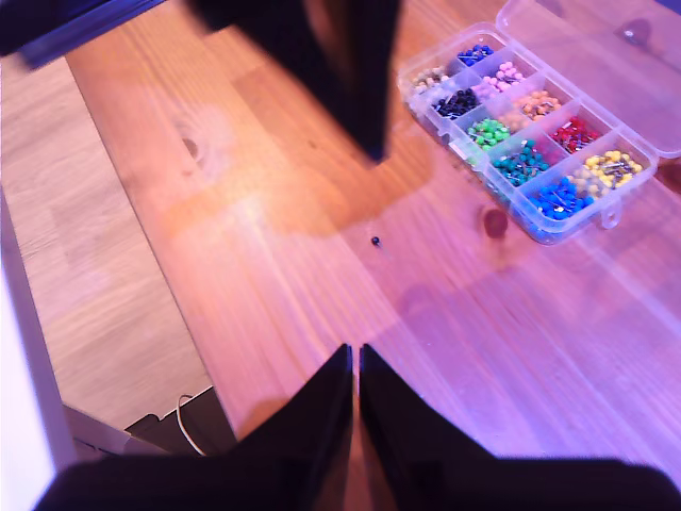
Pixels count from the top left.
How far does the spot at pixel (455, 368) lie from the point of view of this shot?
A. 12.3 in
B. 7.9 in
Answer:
B. 7.9 in
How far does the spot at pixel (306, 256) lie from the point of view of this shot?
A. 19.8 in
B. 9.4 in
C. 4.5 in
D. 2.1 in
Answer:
B. 9.4 in
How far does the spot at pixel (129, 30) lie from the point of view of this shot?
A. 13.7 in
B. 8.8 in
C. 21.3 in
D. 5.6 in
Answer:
A. 13.7 in
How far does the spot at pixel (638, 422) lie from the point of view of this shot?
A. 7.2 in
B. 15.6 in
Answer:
A. 7.2 in
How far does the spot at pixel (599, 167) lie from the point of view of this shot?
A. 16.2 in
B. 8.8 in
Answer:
B. 8.8 in
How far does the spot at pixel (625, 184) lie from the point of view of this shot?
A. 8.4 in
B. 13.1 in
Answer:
A. 8.4 in
